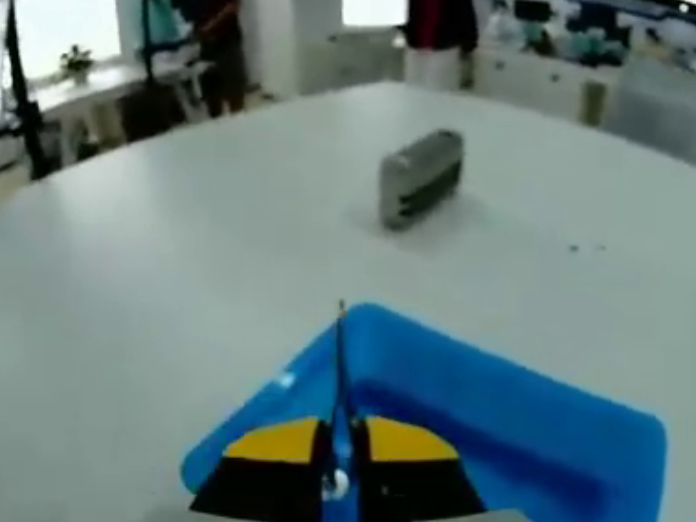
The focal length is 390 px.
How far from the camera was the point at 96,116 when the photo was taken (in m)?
2.219

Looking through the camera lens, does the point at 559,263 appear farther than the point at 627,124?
No

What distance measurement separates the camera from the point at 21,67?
51.8 cm

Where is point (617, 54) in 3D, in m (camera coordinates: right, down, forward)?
(3.416, -2.478, 3.473)

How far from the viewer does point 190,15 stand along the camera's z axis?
188.2cm

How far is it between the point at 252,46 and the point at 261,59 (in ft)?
0.737

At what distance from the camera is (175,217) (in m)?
0.381

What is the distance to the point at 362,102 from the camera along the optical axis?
31.86 inches

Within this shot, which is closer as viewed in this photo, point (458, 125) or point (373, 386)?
point (373, 386)

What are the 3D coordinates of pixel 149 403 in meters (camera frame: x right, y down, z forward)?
(-0.116, 0.086, 0.198)

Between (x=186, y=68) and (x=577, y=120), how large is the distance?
2.362 meters

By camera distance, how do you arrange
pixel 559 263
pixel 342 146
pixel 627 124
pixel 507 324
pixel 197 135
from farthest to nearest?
pixel 627 124
pixel 197 135
pixel 342 146
pixel 559 263
pixel 507 324

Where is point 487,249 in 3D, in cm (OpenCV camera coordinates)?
(12.4, -0.9, 33.0)

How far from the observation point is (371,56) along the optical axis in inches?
66.28

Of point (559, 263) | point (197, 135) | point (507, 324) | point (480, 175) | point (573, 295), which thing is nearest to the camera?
point (507, 324)

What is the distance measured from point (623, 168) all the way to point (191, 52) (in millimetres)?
2393

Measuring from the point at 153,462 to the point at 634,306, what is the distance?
35.5 cm

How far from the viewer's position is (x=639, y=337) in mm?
230

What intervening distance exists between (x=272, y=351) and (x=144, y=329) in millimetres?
98

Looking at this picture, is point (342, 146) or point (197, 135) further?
point (197, 135)

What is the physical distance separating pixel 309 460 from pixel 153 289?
0.830ft

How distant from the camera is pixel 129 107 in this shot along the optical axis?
217.6cm

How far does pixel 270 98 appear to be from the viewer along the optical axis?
415.7 cm
